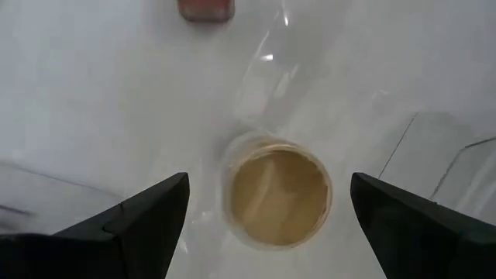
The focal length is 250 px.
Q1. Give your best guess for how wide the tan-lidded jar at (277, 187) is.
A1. 5.9 centimeters

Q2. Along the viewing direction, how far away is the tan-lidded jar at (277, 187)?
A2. 12.9 centimeters

